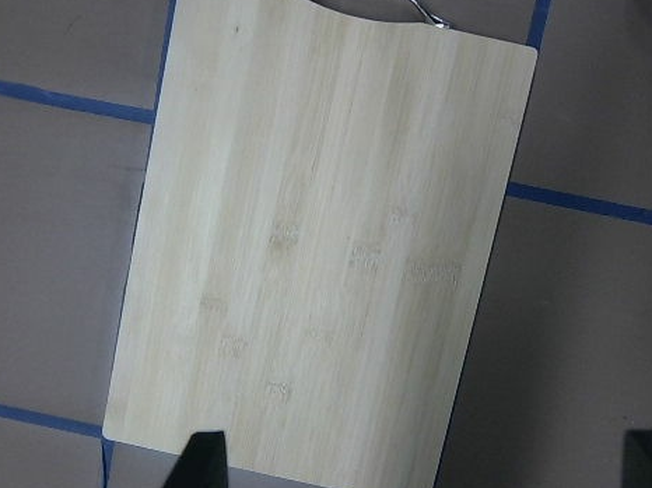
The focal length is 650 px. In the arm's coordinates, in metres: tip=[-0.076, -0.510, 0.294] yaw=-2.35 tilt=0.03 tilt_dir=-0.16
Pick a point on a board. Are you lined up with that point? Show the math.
Board: pixel (332, 150)
Going straight down, the gripper lands at: (398, 263)
Gap right in the image ≈ -0.044 m
Gap up in the image ≈ 0.079 m
Image right, in the arm's axes = (cos(yaw), sin(yaw)) = (cos(-2.35), sin(-2.35)) = (-0.703, -0.711)
Image up, in the arm's axes = (-sin(yaw), cos(yaw)) = (0.711, -0.703)
Move = gap right × image right + gap up × image up = -0.044 × (-0.703, -0.711) + 0.079 × (0.711, -0.703) = (0.087, -0.024) m
New position = tip + move = (-0.076, -0.510) + (0.087, -0.024) = (0.011, -0.534) m
Length of the move = √(0.087² + (-0.024)²) = 0.090 m
Lined up (within 0.02 m)? 0.090 ≥ 0.02, so no
